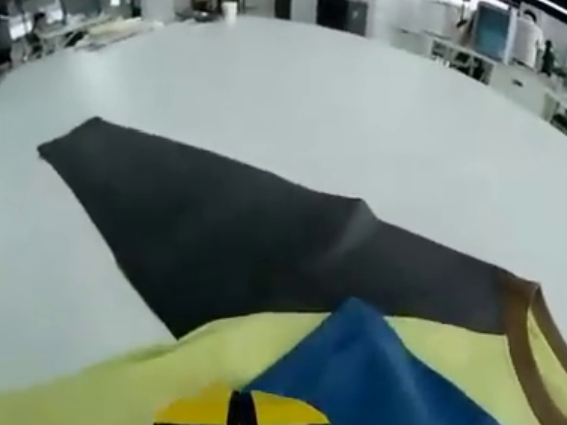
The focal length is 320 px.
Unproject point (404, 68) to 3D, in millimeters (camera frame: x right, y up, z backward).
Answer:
(279, 329, -634)

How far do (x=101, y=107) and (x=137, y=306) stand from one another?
0.345 m

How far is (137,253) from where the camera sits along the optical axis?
177mm

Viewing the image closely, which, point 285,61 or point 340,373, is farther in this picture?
point 285,61

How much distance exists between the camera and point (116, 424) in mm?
95

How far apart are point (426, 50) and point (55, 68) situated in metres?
3.035

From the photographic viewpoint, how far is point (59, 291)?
0.495ft

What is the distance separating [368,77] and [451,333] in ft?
1.575

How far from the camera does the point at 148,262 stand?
0.566 ft

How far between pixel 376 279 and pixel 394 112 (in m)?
0.295

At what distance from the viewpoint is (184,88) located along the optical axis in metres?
0.420

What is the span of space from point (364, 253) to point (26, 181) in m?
0.308

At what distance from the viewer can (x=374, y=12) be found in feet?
6.974

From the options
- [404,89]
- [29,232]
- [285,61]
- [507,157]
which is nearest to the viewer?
[29,232]

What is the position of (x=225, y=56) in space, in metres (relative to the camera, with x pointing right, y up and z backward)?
(-0.106, 0.316, -0.579)

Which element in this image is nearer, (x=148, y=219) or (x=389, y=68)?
(x=148, y=219)

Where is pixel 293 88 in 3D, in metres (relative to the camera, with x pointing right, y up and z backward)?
(0.017, 0.176, -0.427)

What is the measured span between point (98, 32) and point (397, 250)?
3.933 ft

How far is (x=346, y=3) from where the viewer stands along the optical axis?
2.028 meters

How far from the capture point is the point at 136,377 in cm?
10.7

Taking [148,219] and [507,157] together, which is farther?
[507,157]

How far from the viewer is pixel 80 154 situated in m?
0.270

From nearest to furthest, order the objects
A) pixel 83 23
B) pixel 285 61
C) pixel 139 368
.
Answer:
pixel 139 368, pixel 285 61, pixel 83 23
